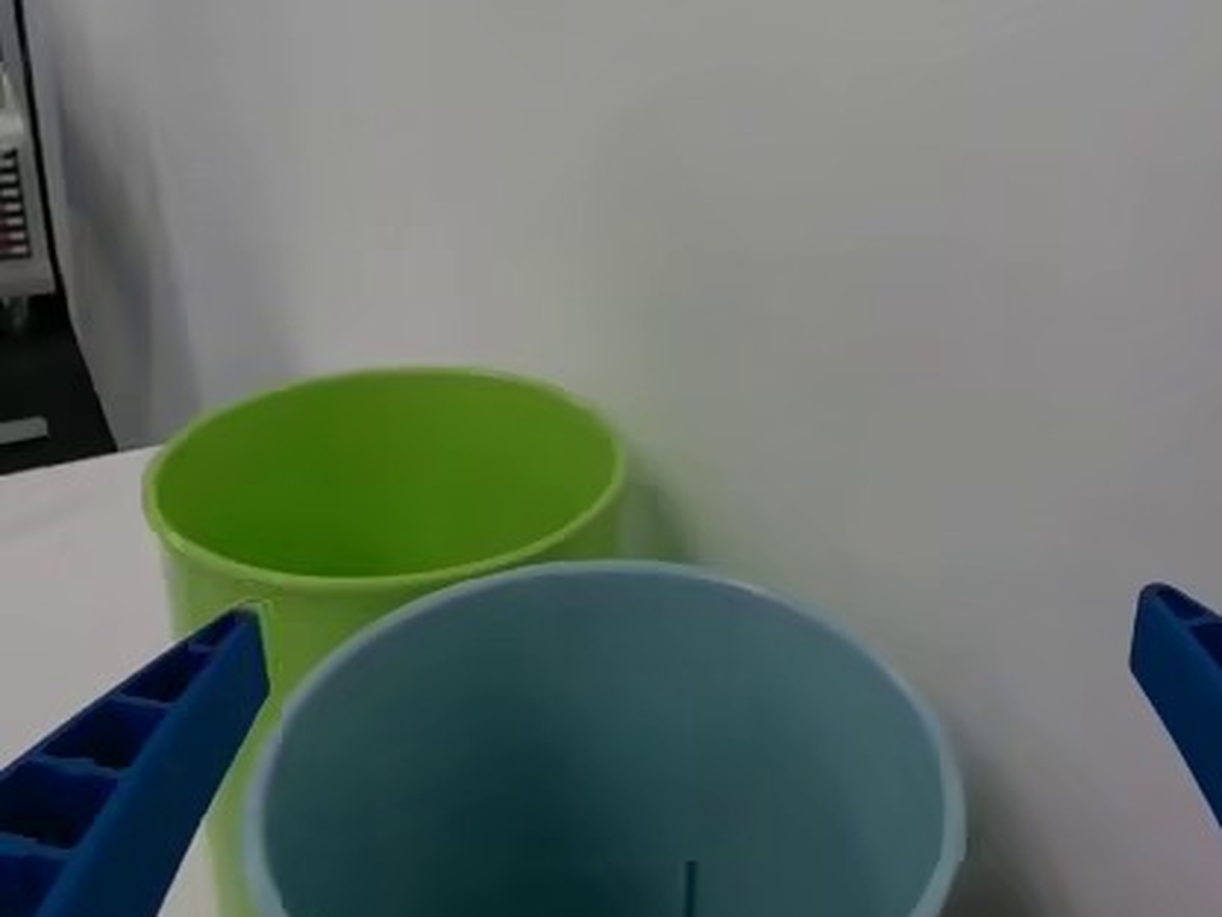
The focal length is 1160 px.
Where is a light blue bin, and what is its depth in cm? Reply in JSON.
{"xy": [541, 900], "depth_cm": 36.9}
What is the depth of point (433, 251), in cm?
62.7
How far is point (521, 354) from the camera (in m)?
0.548
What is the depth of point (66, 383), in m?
2.842
